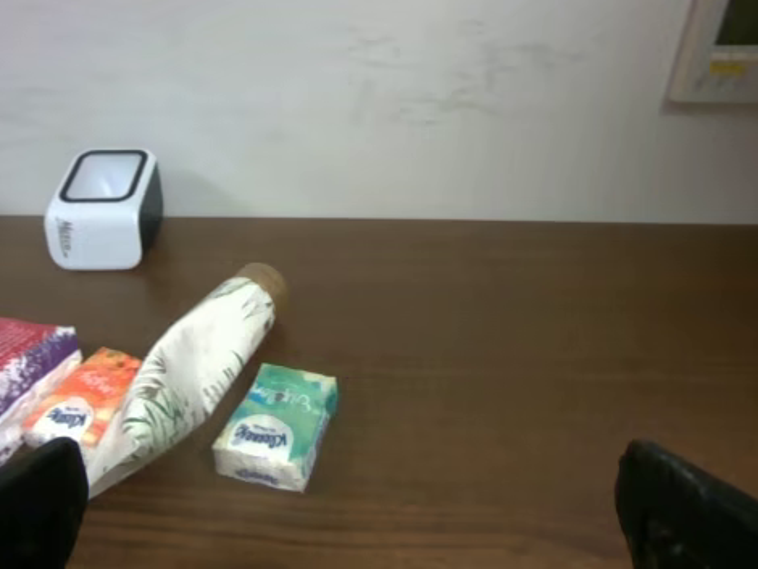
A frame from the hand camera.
<question>Give me the width of the green packet near <268, 442>, please. [mm]</question>
<answer>The estimated width of the green packet near <268, 442> is 52mm.</answer>
<question>What's the distance from my viewpoint to the green packet near <268, 442>? [mm]</question>
<answer>Along the camera's viewing axis, the green packet near <268, 442> is 286mm out.</answer>
